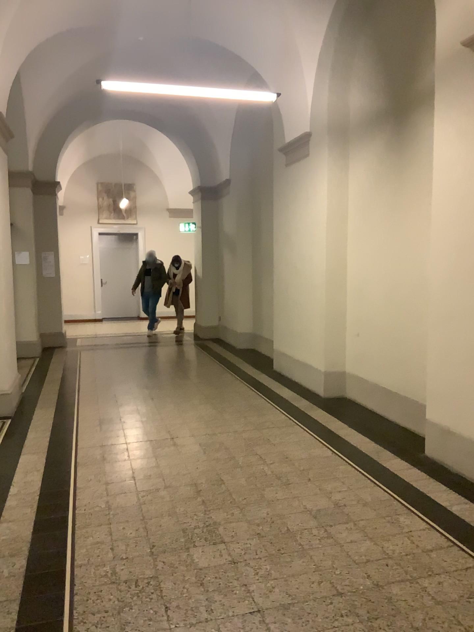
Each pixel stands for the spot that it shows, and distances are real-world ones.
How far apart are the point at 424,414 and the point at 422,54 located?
3.14 m

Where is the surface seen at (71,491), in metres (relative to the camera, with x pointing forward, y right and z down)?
(3.55, -1.11, 1.23)

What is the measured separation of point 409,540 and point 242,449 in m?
1.68

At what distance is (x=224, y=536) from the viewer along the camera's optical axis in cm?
298

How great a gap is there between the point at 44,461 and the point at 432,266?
11.0 ft

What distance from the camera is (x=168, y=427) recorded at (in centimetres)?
483

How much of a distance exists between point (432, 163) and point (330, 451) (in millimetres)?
2396

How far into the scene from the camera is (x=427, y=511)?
3.26 m

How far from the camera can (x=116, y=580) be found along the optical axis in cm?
258

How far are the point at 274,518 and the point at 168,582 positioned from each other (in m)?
0.84

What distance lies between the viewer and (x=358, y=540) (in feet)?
9.56

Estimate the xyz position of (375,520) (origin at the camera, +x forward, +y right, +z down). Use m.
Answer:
(3.13, 0.83, 1.26)

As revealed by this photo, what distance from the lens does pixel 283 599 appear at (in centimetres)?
243

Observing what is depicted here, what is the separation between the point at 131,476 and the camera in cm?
378

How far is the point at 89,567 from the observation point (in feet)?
8.81

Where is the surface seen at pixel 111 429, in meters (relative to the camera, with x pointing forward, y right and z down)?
(4.72, -1.12, 1.08)

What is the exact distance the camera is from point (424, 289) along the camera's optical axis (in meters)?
4.36
